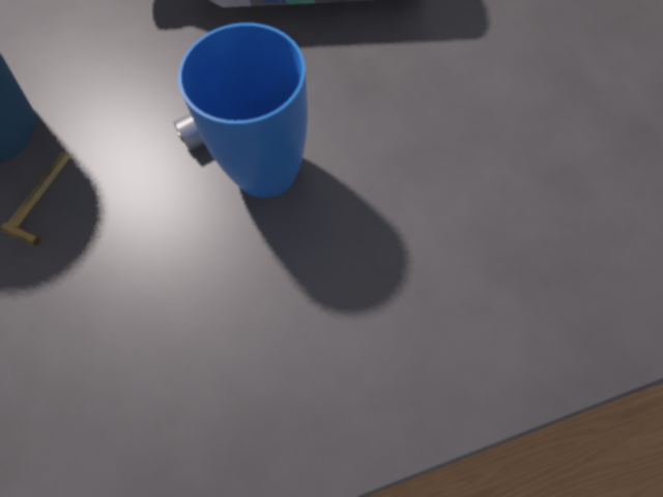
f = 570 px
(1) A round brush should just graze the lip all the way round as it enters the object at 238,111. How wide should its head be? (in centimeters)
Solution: 6.0 cm
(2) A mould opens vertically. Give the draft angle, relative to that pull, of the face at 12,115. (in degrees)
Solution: 7 deg
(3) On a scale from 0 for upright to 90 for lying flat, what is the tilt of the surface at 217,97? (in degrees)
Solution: 5 deg
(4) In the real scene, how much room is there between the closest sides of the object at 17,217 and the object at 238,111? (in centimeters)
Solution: 10.4 cm
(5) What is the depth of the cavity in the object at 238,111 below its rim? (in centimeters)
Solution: 8.5 cm
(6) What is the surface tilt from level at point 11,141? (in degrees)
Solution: 83 deg
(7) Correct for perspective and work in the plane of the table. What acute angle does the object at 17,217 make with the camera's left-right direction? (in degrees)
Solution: 65 deg
